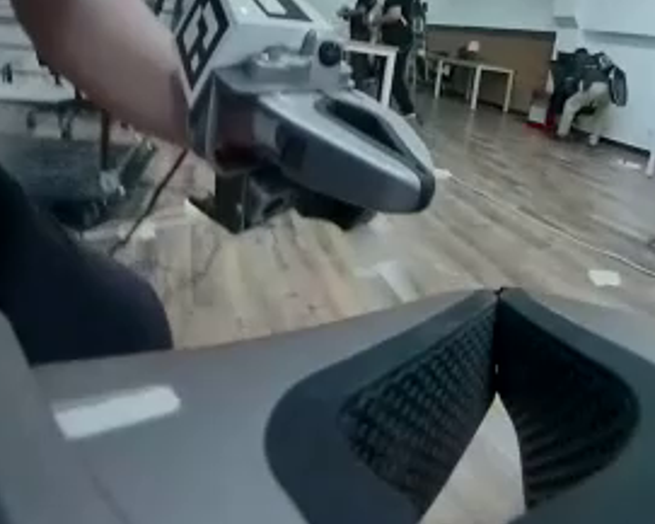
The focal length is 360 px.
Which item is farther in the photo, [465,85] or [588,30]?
[465,85]

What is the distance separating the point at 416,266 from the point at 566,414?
1.71 metres

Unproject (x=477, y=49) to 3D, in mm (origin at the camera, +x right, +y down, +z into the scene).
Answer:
(2083, -3172, 4599)

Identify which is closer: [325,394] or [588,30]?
[325,394]

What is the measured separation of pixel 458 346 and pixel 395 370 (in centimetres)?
2.5

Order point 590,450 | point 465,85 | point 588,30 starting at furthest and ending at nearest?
point 465,85 → point 588,30 → point 590,450

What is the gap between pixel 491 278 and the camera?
5.276ft

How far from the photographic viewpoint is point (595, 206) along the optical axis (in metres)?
2.07

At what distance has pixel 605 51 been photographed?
2.94 m

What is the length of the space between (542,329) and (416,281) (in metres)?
1.61

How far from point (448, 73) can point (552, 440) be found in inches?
244.83

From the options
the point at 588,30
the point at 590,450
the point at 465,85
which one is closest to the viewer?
the point at 590,450

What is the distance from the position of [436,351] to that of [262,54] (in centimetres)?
17.6

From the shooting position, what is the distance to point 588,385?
0.07 metres

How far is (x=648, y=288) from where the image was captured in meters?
1.32

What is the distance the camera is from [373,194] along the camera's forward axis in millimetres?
171

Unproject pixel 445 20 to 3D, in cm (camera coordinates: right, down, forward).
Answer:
(167.4, -390.3, 494.3)

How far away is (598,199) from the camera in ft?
7.08

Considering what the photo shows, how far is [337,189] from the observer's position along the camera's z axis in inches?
7.19

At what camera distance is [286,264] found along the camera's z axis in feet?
5.91

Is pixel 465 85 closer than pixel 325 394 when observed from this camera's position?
No

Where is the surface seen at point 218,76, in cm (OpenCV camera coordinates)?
(-6.3, -9.0, 18.7)

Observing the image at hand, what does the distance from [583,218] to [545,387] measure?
242.7 cm
